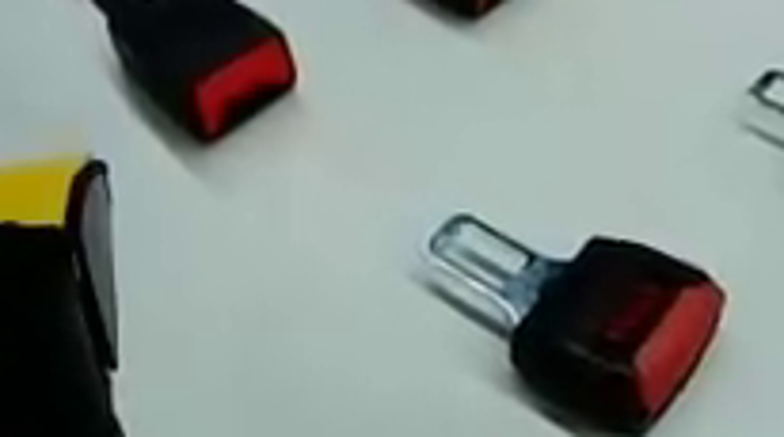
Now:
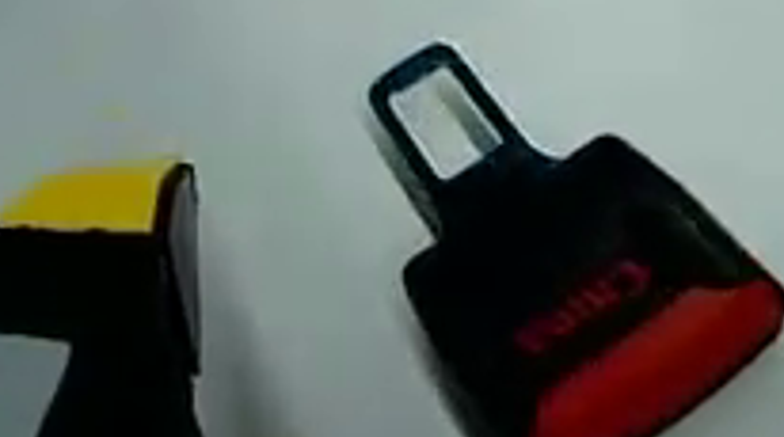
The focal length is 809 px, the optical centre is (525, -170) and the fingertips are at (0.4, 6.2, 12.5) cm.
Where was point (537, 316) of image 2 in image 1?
[612, 320]
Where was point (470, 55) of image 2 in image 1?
[481, 216]
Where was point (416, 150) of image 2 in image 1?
[469, 277]
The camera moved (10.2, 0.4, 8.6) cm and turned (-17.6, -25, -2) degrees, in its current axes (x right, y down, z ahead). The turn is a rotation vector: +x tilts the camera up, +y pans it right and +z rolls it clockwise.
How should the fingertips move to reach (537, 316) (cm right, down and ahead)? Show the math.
Same point in image 1: (612, 320)
Lens distortion: large, but it mostly cancels out here
Corrected for the turn = (612, 320) rotated by (17.6, 25, 2) degrees = (961, 75)
Shift in x = 961 - 537 = 424 px
Pixels from centre = 961 - 525 = 436 px
Depth = (focal length * move right - pixels from centre * move ahead) / shift = (809 * 10.2 - 436 * 8.6) / 424 = (8251.8 - 3749.6) / 424 = 4502.2 / 424 = 10.6 cm
Right of the camera: about 0.2 cm
Down from the camera: about 7.3 cm
From the fingertips = (right, down, depth) - fingertips = (0.2, 7.3, 10.6) - (0.4, 6.2, 12.5) = (-0.2, 1.1, -1.9) cm
Between the fingers? maybe
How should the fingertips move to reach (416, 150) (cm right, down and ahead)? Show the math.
Same point in image 1: (469, 277)
Lens distortion: large, but it mostly cancels out here
Corrected for the turn = (469, 277) rotated by (17.6, 25, 2) degrees = (813, 10)
Shift in x = 813 - 416 = 397 px
Pixels from centre = 813 - 525 = 288 px
Depth = (focal length * move right - pixels from centre * move ahead) / shift = (809 * 10.2 - 288 * 8.6) / 397 = (8251.8 - 2476.8) / 397 = 5775 / 397 = 14.5 cm
Right of the camera: about -2.1 cm
Down from the camera: about 6.1 cm
From the fingertips = (right, down, depth) - fingertips = (-2.1, 6.1, 14.5) - (0.4, 6.2, 12.5) = (-2.5, -0.1, 2.0) cm
Between the fingers? no
